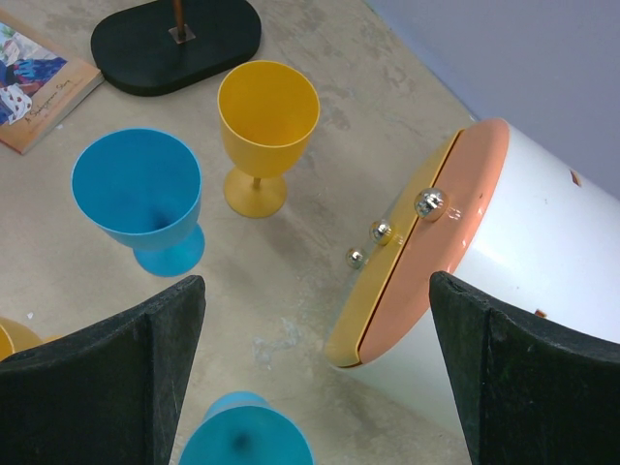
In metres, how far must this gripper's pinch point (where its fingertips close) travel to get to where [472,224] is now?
0.110

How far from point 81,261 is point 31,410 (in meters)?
0.386

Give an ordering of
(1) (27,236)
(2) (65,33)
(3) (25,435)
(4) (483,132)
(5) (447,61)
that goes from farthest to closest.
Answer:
(5) (447,61) → (2) (65,33) → (1) (27,236) → (4) (483,132) → (3) (25,435)

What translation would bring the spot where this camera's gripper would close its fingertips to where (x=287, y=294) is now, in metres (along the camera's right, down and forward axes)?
(-0.032, 0.048, 0.280)

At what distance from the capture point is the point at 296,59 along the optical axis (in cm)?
53.5

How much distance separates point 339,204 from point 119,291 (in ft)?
0.876

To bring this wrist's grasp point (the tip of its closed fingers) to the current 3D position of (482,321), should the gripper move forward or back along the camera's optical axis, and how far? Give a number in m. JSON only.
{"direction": "back", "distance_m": 0.049}

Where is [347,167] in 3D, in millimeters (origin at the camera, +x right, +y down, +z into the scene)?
(40, -92, 499)

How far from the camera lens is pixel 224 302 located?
1.350 ft

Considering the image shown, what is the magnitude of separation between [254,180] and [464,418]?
37.4cm

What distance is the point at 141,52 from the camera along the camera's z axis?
18.18 inches

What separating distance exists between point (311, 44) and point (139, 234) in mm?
422

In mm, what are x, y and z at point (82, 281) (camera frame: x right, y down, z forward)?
(-239, 45, 386)

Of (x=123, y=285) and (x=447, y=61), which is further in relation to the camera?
(x=447, y=61)

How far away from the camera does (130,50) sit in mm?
459

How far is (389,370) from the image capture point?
0.239 meters

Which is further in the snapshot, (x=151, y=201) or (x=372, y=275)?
(x=151, y=201)

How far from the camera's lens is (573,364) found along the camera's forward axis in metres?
0.065

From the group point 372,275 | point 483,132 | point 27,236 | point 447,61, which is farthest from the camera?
point 447,61

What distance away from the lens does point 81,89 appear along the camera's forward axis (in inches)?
17.14

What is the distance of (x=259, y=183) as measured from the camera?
45.0 centimetres

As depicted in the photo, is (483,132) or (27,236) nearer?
(483,132)

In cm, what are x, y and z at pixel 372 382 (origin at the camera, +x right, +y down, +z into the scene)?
(3.9, 10.1, 26.6)

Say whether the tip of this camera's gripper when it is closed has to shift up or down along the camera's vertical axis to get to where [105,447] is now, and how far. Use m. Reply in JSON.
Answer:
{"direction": "down", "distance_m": 0.029}

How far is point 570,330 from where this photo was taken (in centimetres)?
8.7

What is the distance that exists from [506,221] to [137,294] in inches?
13.84

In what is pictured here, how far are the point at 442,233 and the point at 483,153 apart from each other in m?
0.062
